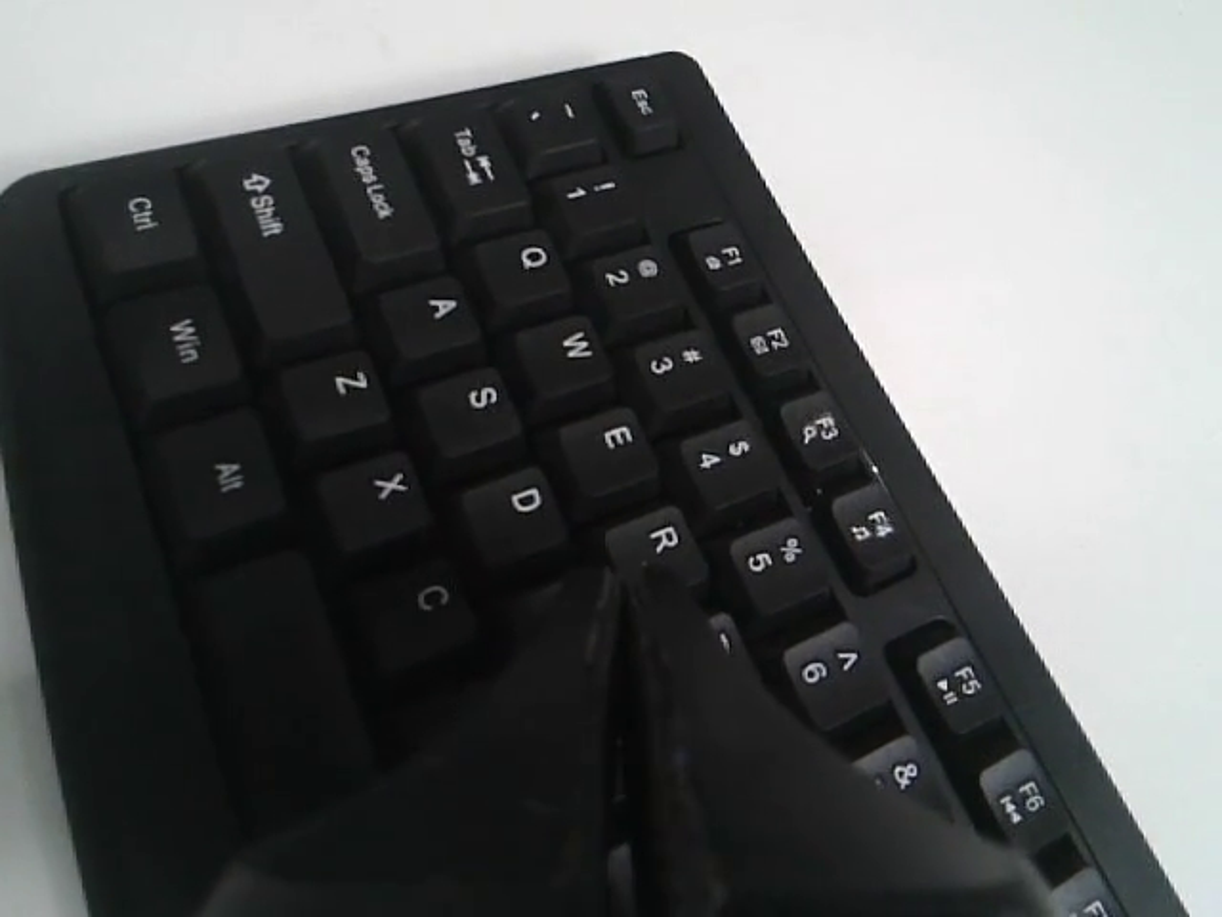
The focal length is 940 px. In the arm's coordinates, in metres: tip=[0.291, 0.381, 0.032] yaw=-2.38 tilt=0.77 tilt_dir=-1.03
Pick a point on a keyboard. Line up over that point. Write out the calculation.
Keyboard: at (354, 373)
Going straight down, the gripper lands at: (583, 701)
Gap right in the picture: about -0.040 m
Gap up in the picture: about 0.051 m
Picture right, in the arm's axes = (cos(yaw), sin(yaw)) = (cos(-2.38), sin(-2.38)) = (-0.724, -0.690)
Picture up, in the arm's axes = (-sin(yaw), cos(yaw)) = (0.690, -0.724)
Move = gap right * picture right + gap up * picture up = -0.040 * (-0.724, -0.690) + 0.051 * (0.690, -0.724) = (0.064, -0.009) m
New position = tip + move = (0.291, 0.381) + (0.064, -0.009) = (0.355, 0.372) m
Distance to move = sqrt(0.064^2 + (-0.009)^2) = 0.065 m
Lined up already (within 0.02 m)? 0.065 >= 0.02, so no
